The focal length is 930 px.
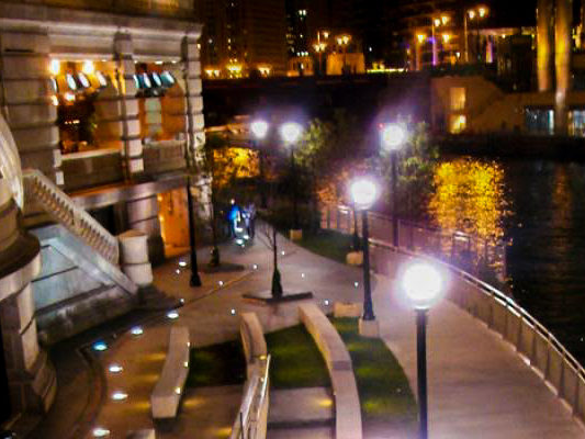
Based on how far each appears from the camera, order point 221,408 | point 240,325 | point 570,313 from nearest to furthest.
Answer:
point 221,408 < point 240,325 < point 570,313

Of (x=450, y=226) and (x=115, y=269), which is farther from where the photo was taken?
(x=450, y=226)

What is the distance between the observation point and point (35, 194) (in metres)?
24.4

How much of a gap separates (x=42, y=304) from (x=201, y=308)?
4984 mm

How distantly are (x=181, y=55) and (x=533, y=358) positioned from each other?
2242cm

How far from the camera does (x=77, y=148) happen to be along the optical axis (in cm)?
3715

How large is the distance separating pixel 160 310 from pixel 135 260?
5.42ft

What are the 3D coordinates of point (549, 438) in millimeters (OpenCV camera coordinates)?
(4601, 3923, 16564)

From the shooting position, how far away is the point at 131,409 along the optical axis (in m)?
18.9

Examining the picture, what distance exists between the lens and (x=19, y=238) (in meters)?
19.3

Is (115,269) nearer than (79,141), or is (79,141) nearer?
(115,269)

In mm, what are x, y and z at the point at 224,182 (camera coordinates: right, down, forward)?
(-2681, -1449, 36560)

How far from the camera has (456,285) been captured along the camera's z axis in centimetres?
2658

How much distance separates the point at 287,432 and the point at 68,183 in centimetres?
1654

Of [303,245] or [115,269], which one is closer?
[115,269]

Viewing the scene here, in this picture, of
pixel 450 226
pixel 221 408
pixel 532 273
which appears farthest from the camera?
pixel 450 226

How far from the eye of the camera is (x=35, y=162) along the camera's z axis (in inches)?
1115

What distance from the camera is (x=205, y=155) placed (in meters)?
36.4

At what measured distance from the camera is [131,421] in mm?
18158

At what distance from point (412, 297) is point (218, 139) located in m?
27.4

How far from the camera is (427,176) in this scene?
40255 millimetres

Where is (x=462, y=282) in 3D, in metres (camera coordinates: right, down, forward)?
(4.79, 1.78, 26.08)

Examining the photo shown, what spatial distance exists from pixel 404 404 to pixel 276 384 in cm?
290
